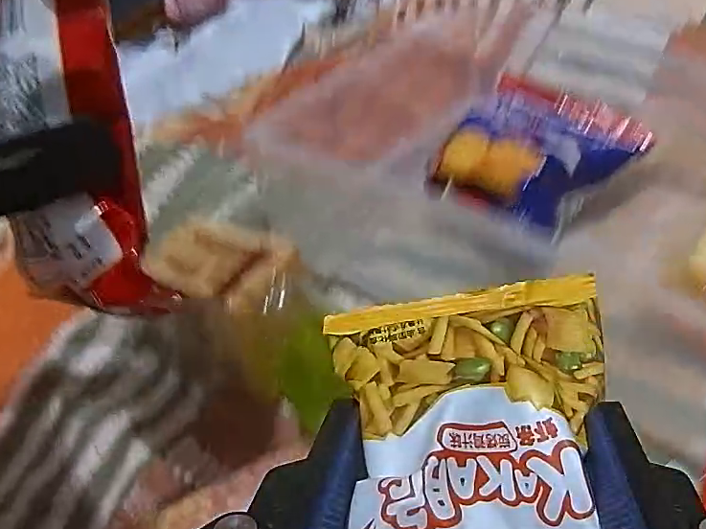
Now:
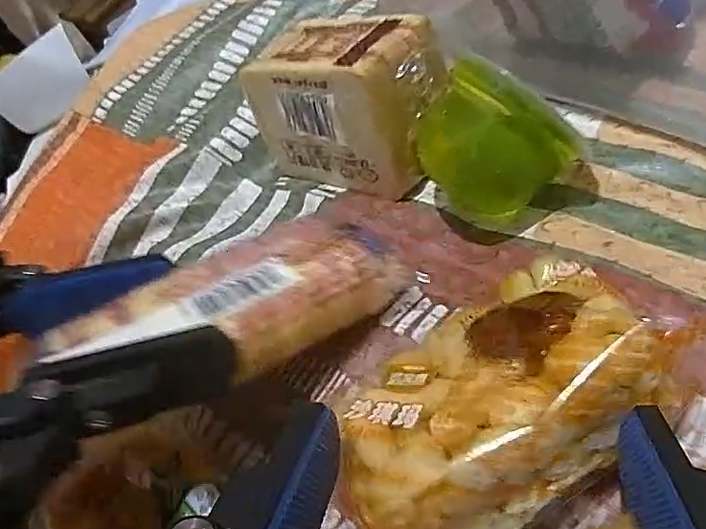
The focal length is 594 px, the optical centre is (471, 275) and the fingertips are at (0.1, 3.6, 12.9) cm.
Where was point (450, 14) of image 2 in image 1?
[331, 213]
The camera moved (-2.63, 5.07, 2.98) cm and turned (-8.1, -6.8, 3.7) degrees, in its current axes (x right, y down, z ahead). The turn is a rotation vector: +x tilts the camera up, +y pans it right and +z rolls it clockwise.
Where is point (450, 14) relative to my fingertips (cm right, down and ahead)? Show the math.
In image 1: (331, 213)
Lens distortion: too large to triangulate
Estimated depth ≈ 22.2 cm
Right of the camera ≈ -0.8 cm
Down from the camera ≈ -10.5 cm
From the fingertips = (right, down, depth) - fingertips = (-0.8, -10.5, 22.2) - (0.1, 3.6, 12.9) = (-0.9, -14.1, 9.3) cm
Between the fingers? no
